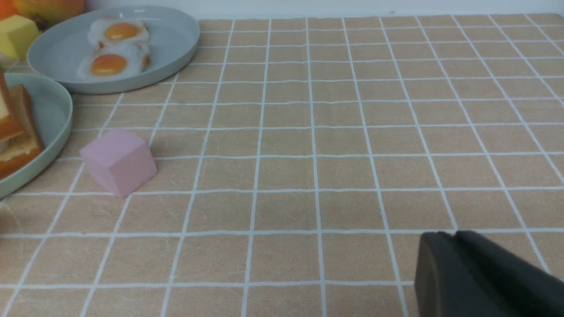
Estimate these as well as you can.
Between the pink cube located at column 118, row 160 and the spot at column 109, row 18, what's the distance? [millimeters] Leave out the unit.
307
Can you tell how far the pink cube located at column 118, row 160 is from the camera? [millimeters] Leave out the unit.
287
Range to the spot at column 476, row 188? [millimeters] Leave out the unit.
305
